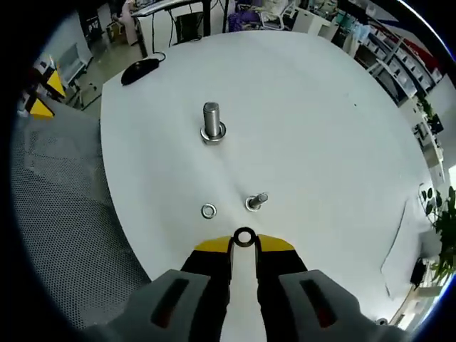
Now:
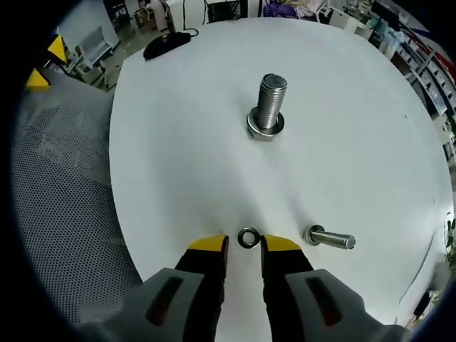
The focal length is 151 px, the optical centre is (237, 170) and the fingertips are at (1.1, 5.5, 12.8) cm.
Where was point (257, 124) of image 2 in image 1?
[207, 134]
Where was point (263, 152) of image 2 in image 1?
[214, 154]
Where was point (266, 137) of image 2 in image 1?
[214, 141]
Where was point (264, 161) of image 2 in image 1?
[216, 161]
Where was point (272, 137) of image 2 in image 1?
[219, 141]
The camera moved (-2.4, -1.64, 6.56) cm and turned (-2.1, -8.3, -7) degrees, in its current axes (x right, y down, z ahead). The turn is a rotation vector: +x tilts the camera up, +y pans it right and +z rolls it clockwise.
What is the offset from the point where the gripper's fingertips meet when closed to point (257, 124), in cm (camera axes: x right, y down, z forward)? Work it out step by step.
Match in image 1: (207, 134)
Lens distortion: too large to triangulate
Estimated depth ≈ 13.7 cm
Right of the camera ≈ 1.9 cm
Down from the camera ≈ -4.3 cm
Offset = (right, down, depth) − fingertips = (1.9, -4.3, 13.7) − (1.1, 5.5, 12.8) = (0.8, -9.8, 0.9) cm
Between the fingers? no
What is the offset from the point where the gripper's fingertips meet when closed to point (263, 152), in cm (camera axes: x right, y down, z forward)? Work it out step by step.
Match in image 1: (214, 154)
Lens distortion: small
Without the rotation = (214, 154) rotated by (2.1, 8.3, 7) degrees = (238, 147)
Disparity in x = 238 − 263 = -25 px
Pixels from centre = 238 − 237 = 1 px
Depth = (focal length × move right − pixels from centre × move ahead) ÷ disparity = (151 × (-2.4) − 1 × 6.56) ÷ (-25) = (-362.4 − 6.56) ÷ (-25) = -368.96 ÷ (-25) = 14.8 cm
Right of the camera = (x − centre x) × depth ÷ focal length = (263 − 237) × 14.8 ÷ 151 = 2.5 cm
Down from the camera = (y − centre y) × depth ÷ focal length = (152 − 170) × 14.8 ÷ 151 = -1.8 cm
Offset = (right, down, depth) − fingertips = (2.5, -1.8, 14.8) − (1.1, 5.5, 12.8) = (1.4, -7.3, 2.0) cm
Between the fingers? no
